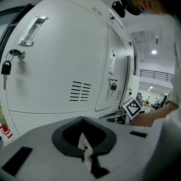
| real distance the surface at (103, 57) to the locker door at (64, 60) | 15 centimeters |
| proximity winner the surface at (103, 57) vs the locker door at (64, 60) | The locker door at (64, 60) |
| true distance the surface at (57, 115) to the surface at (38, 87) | 9 centimeters |
